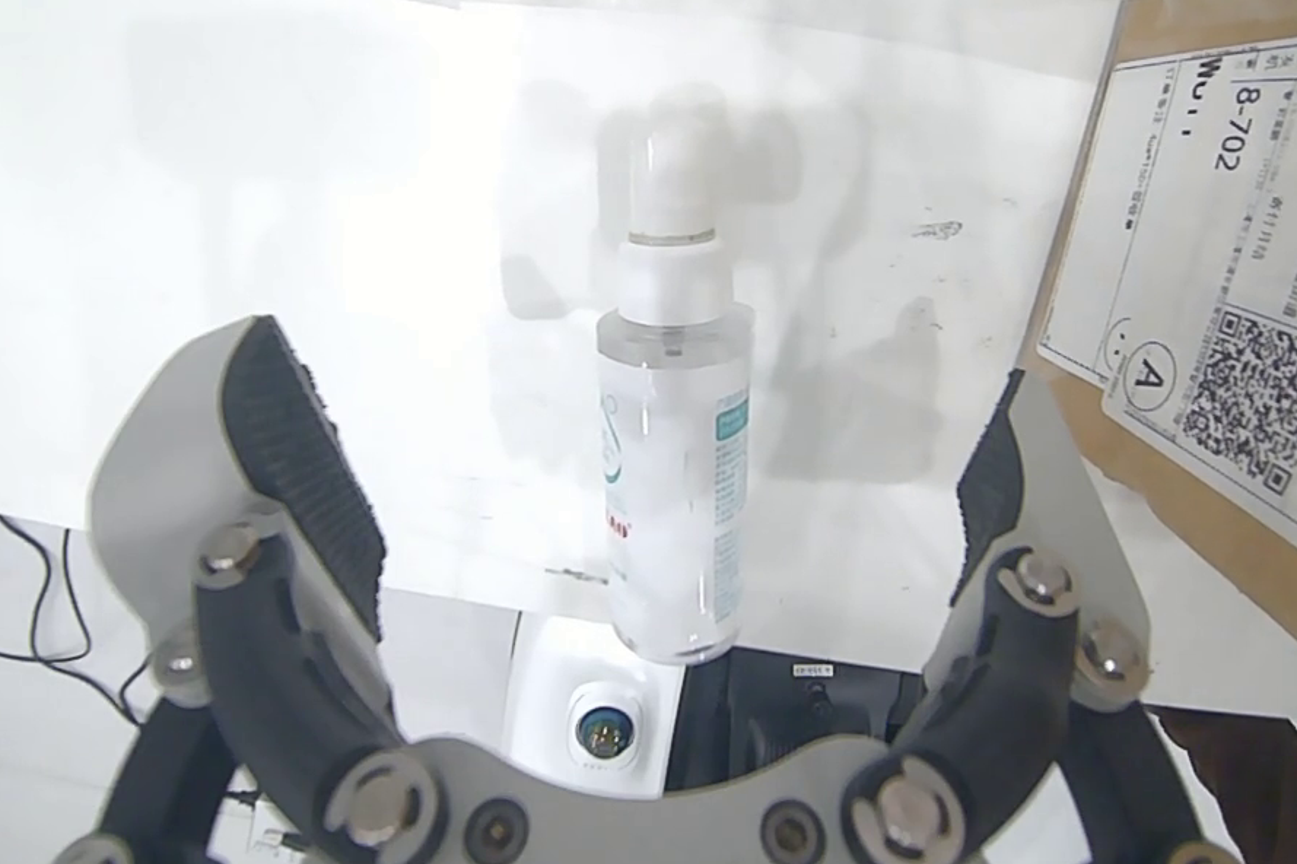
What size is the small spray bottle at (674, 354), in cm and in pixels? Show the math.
Real size: about 14.6 cm
Opposite edges: (674, 116), (674, 661)
Apparent size = 661 - 116 = 545 px
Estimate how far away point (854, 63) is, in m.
0.173
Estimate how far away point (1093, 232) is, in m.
0.170
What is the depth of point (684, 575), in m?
0.185
